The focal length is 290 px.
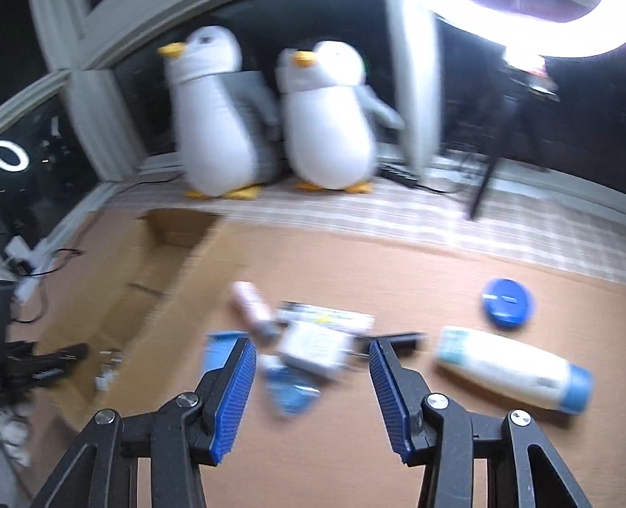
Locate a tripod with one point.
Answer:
(493, 160)

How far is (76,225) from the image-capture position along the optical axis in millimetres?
545

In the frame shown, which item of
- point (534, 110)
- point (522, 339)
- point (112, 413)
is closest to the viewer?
point (112, 413)

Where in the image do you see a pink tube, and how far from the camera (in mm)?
(252,304), 265 mm

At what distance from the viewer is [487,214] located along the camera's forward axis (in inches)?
12.67

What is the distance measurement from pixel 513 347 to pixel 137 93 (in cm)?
81.0

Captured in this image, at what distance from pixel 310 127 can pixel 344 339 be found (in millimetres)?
253

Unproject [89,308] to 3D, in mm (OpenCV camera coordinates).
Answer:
(-284, 64, 284)

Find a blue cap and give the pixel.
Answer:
(578, 390)

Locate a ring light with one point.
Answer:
(521, 0)

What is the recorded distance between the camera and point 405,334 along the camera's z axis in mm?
220

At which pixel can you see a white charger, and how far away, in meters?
[314,348], 0.218 meters

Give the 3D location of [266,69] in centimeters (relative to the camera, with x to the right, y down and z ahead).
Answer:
(-7.4, -30.1, 40.0)

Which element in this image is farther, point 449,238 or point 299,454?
point 449,238

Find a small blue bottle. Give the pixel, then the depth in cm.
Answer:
(292, 393), 20.9 cm

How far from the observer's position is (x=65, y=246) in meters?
0.491

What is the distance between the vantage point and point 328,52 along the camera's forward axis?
0.905 feet

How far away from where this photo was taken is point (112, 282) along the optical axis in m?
0.317

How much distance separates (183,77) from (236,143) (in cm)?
13.2

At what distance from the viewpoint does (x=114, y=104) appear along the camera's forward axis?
0.530 meters

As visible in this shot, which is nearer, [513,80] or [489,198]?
[513,80]

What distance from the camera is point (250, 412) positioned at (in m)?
0.208

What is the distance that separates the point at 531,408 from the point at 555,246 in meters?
0.212
